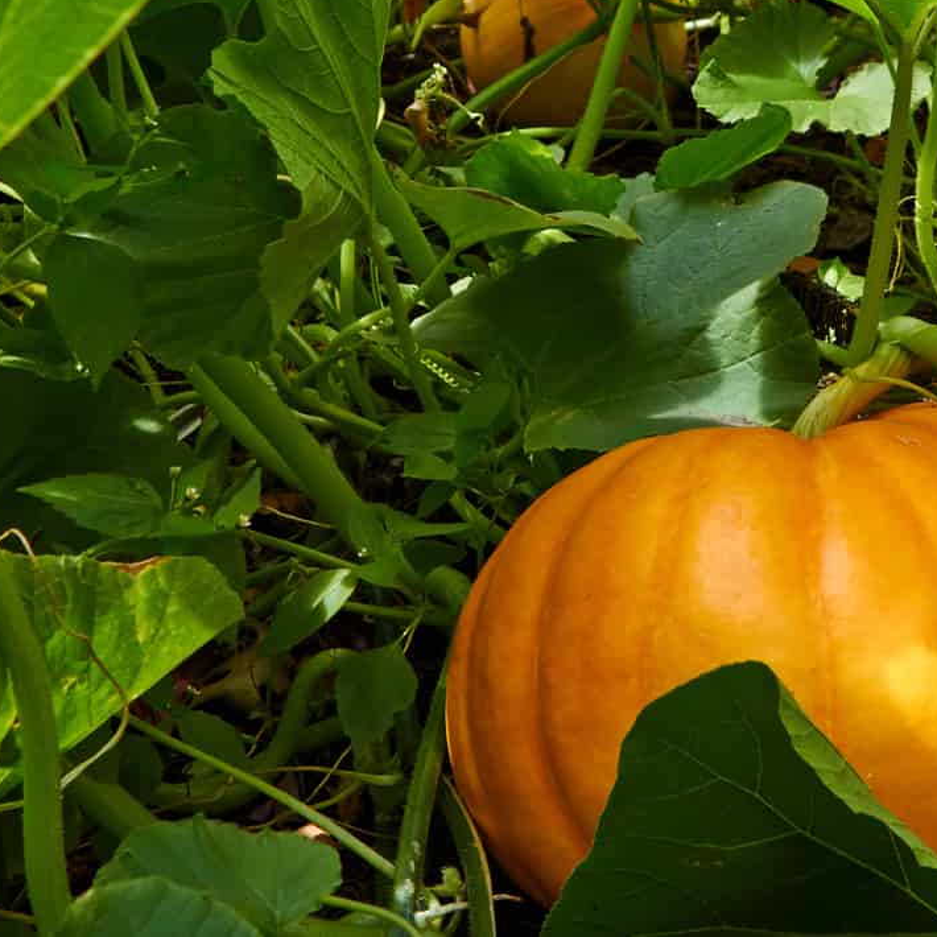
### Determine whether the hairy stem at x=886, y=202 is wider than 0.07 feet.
no

